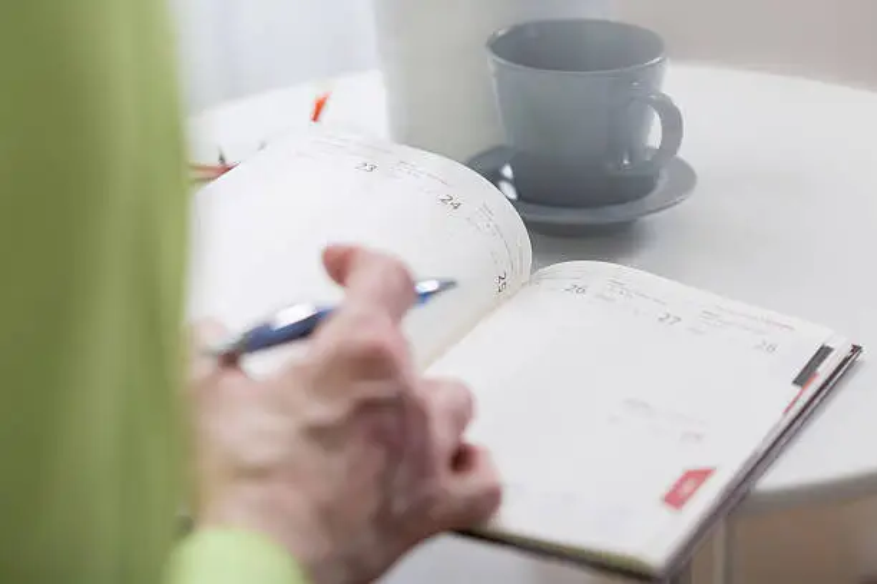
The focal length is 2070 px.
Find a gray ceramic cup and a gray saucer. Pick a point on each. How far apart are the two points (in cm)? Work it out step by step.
Gray ceramic cup: at (583, 110), depth ≈ 115.1 cm
Gray saucer: at (585, 218), depth ≈ 114.5 cm
Difference across the image ≈ 6.0 cm
Depth difference = 115.1 − 114.5 = 0.6 cm
Total distance = √(difference across the image² + depth difference²) = √(6.0² + 0.6²) = 6.0 cm
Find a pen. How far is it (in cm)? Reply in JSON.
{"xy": [304, 322], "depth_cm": 97.2}
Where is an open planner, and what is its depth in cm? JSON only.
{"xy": [533, 345], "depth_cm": 100.3}
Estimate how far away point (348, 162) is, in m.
1.13
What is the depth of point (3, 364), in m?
0.66
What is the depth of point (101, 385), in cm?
67.2
